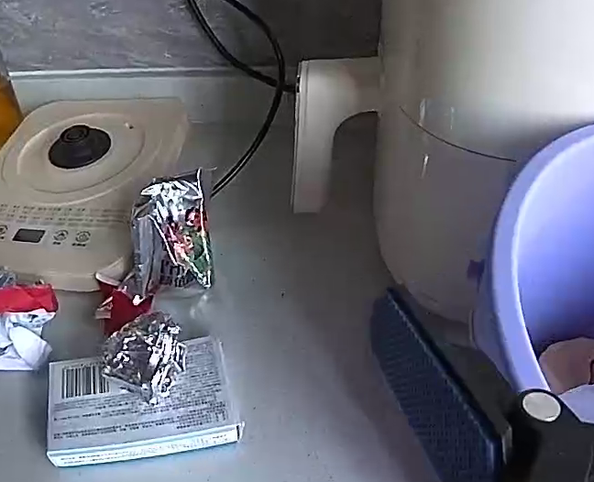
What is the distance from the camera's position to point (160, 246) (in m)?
0.344

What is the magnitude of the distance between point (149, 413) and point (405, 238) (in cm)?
17.6

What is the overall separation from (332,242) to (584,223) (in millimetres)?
206

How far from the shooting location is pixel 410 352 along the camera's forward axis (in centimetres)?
10.4

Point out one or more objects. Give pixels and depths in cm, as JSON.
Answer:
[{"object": "small barcoded box", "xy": [141, 410], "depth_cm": 29.4}, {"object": "foil ball", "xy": [146, 355], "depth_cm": 27.4}]

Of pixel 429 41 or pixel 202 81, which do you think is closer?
pixel 429 41

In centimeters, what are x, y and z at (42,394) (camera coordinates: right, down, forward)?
(-15.3, 10.3, 32.2)

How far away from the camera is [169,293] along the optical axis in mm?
377

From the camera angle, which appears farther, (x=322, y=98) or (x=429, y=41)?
(x=322, y=98)

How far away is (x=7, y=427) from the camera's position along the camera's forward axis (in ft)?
0.993

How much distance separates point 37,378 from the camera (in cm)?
33.1

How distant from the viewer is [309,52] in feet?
1.585

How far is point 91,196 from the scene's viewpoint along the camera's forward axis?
413 mm

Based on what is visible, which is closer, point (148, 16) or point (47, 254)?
point (47, 254)

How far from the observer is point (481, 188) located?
27.1 centimetres

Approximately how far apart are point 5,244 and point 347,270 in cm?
25.0

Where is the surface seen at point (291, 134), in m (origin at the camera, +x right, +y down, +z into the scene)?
(-0.004, -0.097, 0.510)

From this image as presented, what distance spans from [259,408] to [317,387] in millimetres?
36
